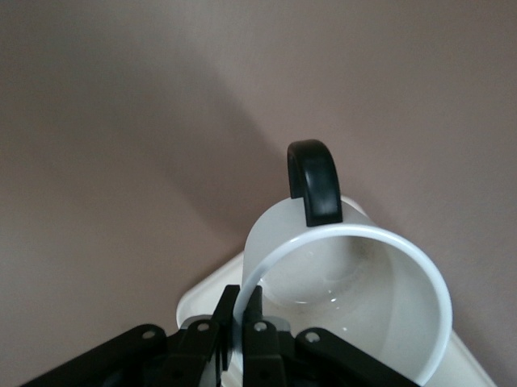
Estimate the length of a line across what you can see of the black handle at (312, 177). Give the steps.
True span ≈ 3.7 cm
Endpoints: (307, 140), (319, 226)
Apparent span = √((319 - 307)² + (226 - 140)²) = 87 px
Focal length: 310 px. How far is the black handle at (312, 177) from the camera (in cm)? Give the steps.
Depth = focal length × true span / apparent span = 310 × 3.7 / 87 = 13.2 cm
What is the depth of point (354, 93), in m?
0.289
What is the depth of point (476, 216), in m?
0.290
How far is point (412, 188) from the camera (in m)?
0.293
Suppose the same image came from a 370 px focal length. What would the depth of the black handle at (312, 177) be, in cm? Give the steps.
Depth = focal length × true span / apparent span = 370 × 3.7 / 87 = 15.7 cm
